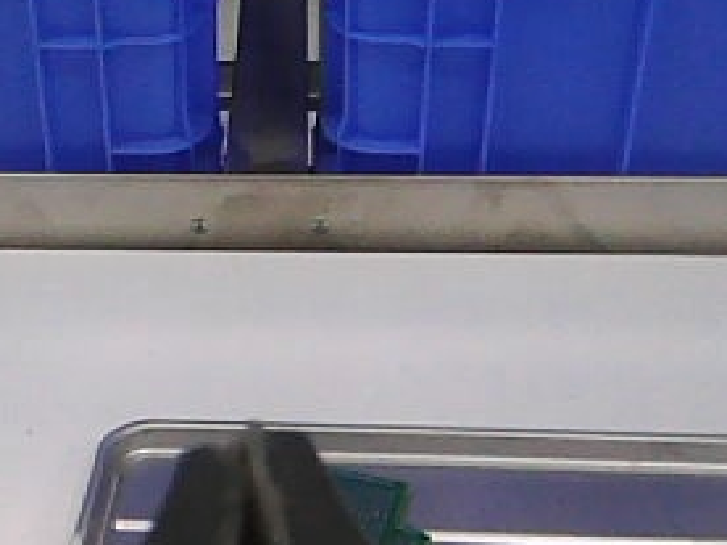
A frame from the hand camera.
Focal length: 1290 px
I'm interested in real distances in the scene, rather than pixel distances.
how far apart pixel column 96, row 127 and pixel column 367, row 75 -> 128 mm
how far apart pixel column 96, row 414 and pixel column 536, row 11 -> 255 mm
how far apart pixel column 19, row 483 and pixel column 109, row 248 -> 188 mm
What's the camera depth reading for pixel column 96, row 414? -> 487 mm
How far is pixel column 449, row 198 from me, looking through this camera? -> 609 mm
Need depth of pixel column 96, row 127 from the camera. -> 592 mm
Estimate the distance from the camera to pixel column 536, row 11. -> 566 mm
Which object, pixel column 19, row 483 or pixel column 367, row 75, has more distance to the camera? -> Pixel column 367, row 75
